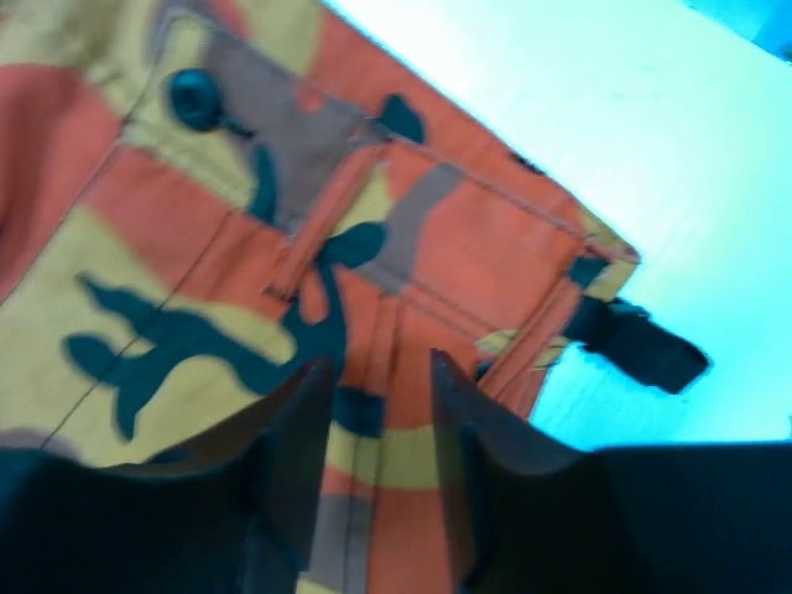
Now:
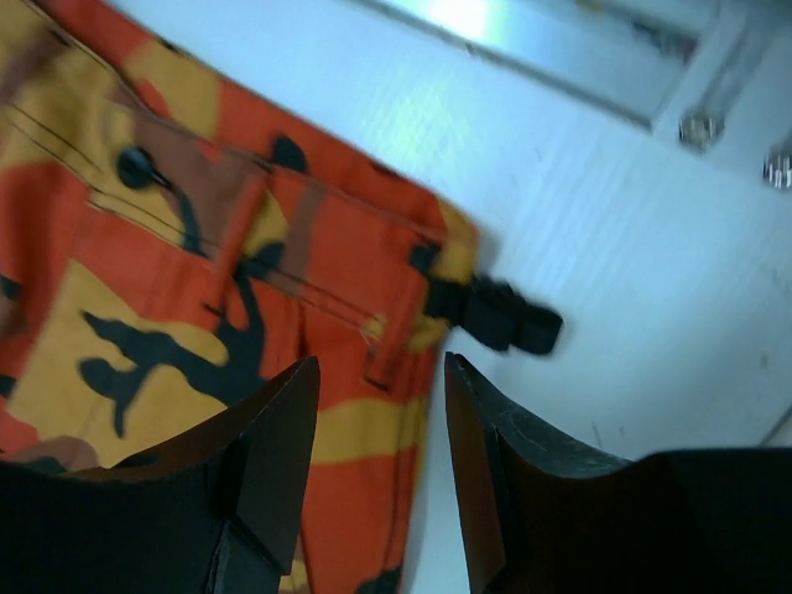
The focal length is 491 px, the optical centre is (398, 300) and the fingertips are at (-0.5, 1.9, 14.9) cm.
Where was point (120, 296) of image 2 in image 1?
[144, 261]
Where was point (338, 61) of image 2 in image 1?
out of view
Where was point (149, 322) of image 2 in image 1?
[183, 299]
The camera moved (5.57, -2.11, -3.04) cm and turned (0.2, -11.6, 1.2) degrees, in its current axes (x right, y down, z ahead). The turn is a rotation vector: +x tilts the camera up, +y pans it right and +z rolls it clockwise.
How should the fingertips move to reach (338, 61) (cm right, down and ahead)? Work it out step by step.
Same point in image 1: out of view, so can't triangulate
Depth by eye ≈ 18.9 cm
Right of the camera = (x - centre x) * depth / focal length = (338 - 398) * 18.9 / 491 = -2.3 cm
Down from the camera = (y - centre y) * depth / focal length = (61 - 300) * 18.9 / 491 = -9.2 cm
Offset = (right, down, depth) - fingertips = (-2.3, -9.2, 18.9) - (-0.5, 1.9, 14.9) = (-1.8, -11.1, 4.0) cm
Between the fingers? no
